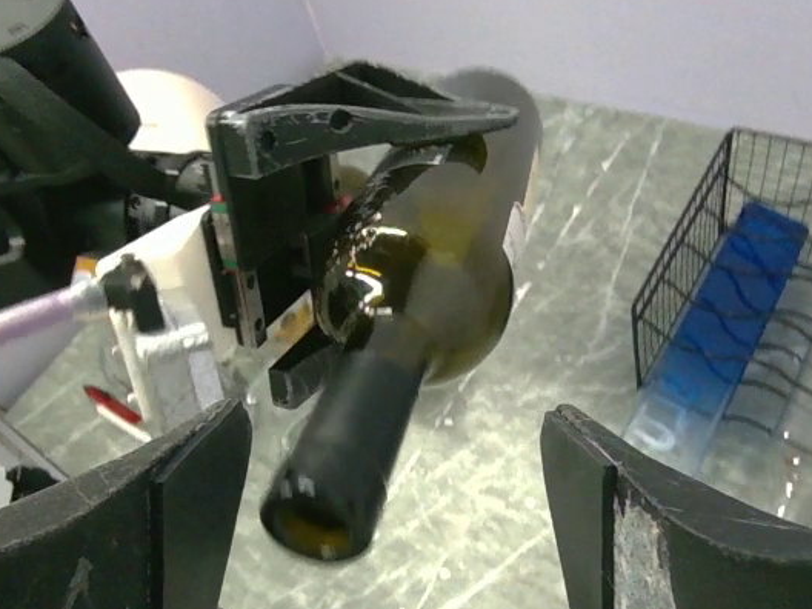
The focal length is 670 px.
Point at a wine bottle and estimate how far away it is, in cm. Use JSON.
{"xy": [415, 286], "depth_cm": 21.0}
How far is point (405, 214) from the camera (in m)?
0.229
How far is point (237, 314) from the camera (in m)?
0.270
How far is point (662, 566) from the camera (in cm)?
7.4
